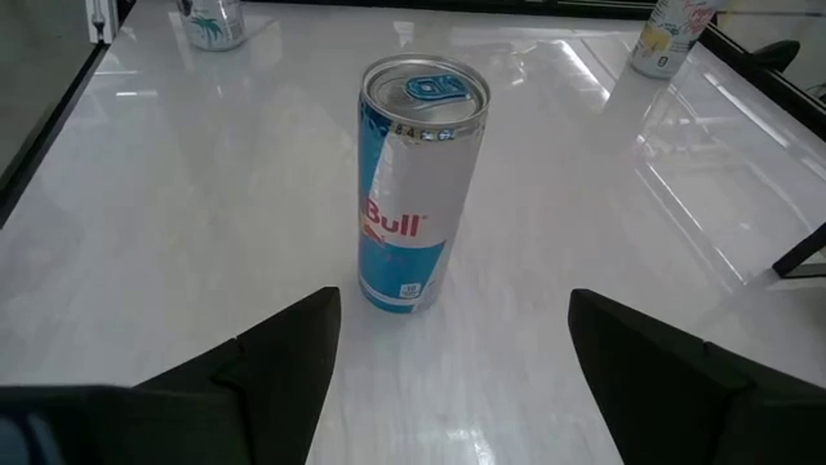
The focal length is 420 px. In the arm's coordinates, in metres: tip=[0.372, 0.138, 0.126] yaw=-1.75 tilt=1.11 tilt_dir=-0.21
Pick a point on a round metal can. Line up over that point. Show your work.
Round metal can: pixel (211, 27)
Where the gripper would land: (421, 457)
Error right in the image ~ -0.208 m
Error up in the image ~ 0.357 m
Image right, in the arm's axes = (cos(yaw), sin(yaw)) = (cos(-1.75), sin(-1.75)) = (-0.178, -0.984)
Image up, in the arm's axes = (-sin(yaw), cos(yaw)) = (0.984, -0.178)
Move = error right * image right + error up * image up = -0.208 * (-0.178, -0.984) + 0.357 * (0.984, -0.178) = (0.388, 0.141) m
Target = tip + move = (0.372, 0.138) + (0.388, 0.141) = (0.760, 0.279) m
Length of the move = sqrt(0.388**2 + 0.141**2) = 0.413 m
Already lined up (within 0.02 m)? 0.413 >= 0.02, so no
